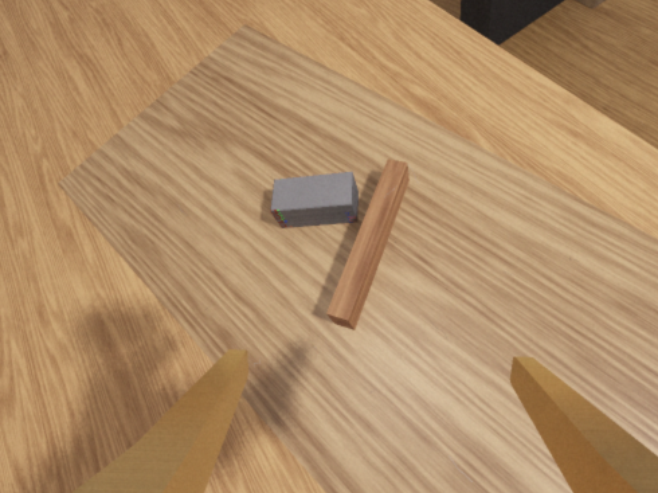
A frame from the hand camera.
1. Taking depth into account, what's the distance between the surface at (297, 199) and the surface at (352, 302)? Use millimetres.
93
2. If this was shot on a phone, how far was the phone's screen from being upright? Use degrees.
60
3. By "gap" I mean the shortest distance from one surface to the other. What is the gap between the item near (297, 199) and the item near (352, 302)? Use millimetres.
12
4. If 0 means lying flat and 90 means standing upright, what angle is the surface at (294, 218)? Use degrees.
90
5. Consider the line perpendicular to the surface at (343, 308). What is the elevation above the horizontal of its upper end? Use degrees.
89
